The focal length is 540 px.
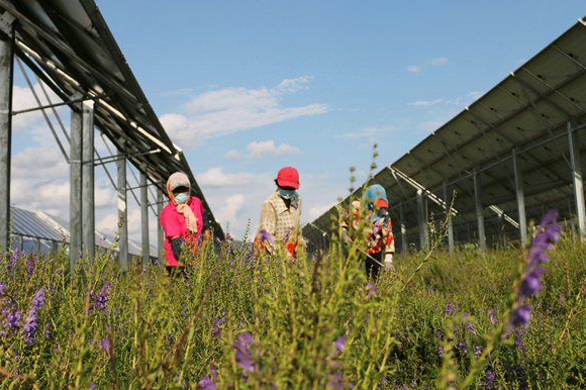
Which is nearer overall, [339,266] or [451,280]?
[339,266]

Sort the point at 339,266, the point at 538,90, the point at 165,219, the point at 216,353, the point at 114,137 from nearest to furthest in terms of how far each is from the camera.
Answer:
the point at 339,266 < the point at 216,353 < the point at 165,219 < the point at 538,90 < the point at 114,137

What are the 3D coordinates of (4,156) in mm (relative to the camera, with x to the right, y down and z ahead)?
(-3456, -462, 6187)

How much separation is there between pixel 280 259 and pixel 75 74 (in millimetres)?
8648

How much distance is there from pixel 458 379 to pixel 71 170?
902 cm

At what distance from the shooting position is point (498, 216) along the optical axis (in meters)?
28.4

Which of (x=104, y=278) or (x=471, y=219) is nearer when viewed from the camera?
(x=104, y=278)

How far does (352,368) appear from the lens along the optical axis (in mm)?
1508

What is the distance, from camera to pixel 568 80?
1255cm

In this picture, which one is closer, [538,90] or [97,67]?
[97,67]

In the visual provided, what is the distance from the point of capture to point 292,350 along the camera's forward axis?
3.54 ft

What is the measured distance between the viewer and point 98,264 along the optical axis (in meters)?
2.26

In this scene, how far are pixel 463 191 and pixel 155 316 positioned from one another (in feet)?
78.8

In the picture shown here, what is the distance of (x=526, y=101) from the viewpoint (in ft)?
46.6

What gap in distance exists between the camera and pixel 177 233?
557 centimetres

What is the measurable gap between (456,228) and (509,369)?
31.7 meters

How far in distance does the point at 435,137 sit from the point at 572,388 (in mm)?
17876

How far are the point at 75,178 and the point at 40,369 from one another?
8201 mm

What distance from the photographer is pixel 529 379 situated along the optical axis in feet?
8.20

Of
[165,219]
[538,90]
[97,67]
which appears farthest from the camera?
[538,90]

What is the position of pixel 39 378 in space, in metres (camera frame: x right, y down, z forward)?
(-1.12, 0.81, 2.34)

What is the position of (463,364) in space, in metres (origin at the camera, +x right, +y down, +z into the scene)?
(0.84, 0.84, 2.79)

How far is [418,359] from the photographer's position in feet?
11.2
